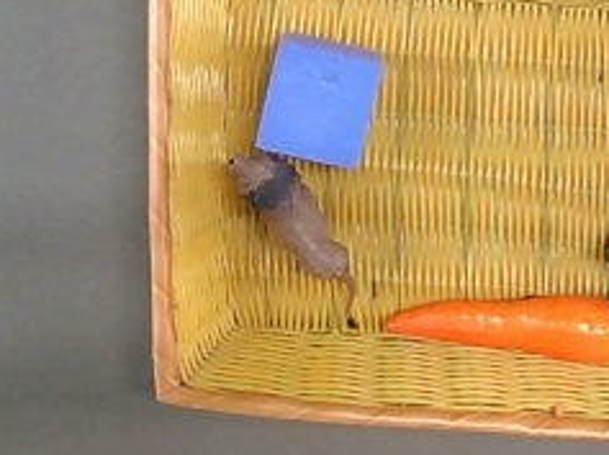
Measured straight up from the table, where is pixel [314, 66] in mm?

66 mm

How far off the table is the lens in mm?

623 mm

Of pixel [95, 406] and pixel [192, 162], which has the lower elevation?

Pixel [95, 406]

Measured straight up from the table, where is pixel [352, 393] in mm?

54 mm

